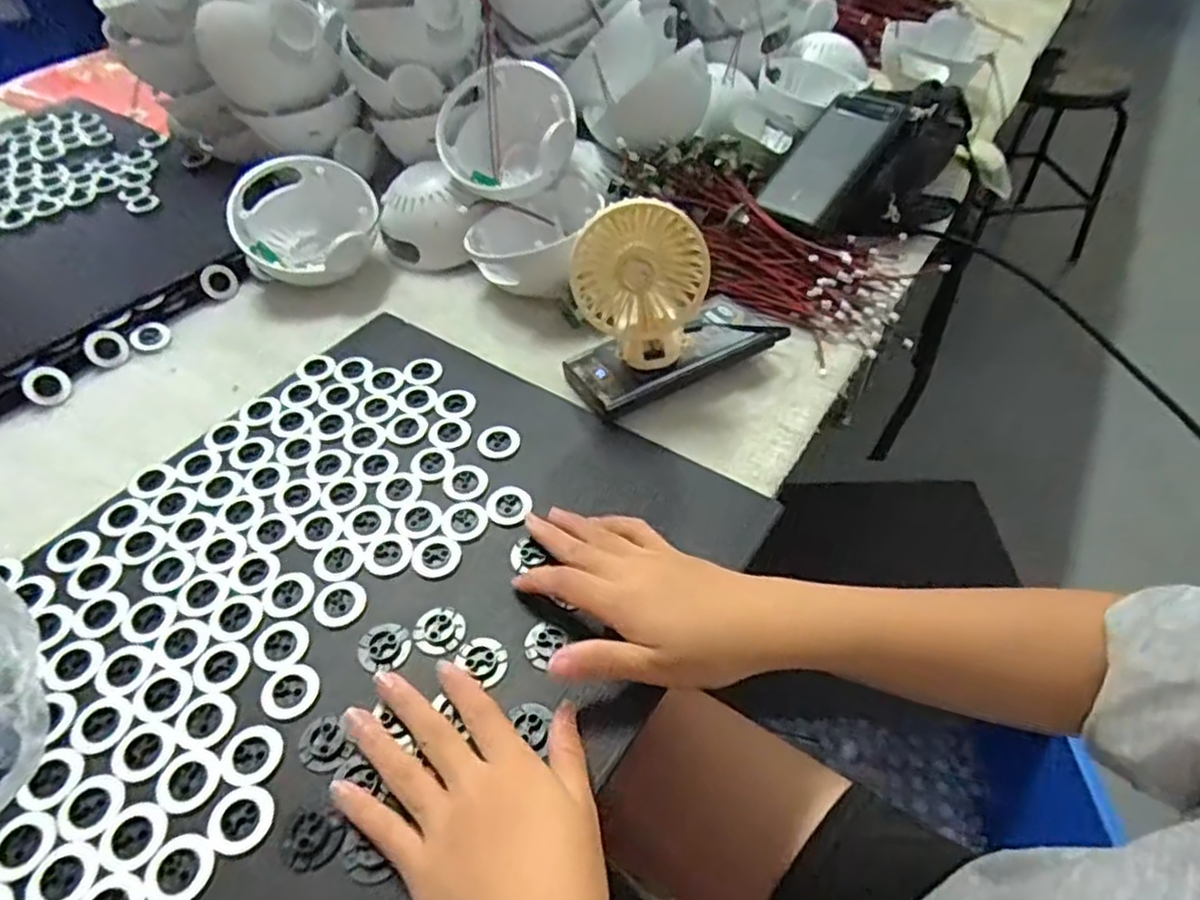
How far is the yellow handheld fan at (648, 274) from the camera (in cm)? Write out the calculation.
Edges: (640, 197), (640, 371)
True span ≈ 11.5 cm
Span in pixels = 371 - 197 = 174 px
Focal length ≈ 710 px
Depth = focal length · true span / span in pixels = 710 · 11.5 / 174 = 46.9 cm
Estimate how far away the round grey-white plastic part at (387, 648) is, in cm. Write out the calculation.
Edges: (357, 648), (412, 648)
True span ≈ 3.0 cm
Span in pixels = 412 - 357 = 55 px
Depth = focal length · true span / span in pixels = 710 · 3.0 / 55 = 38.7 cm
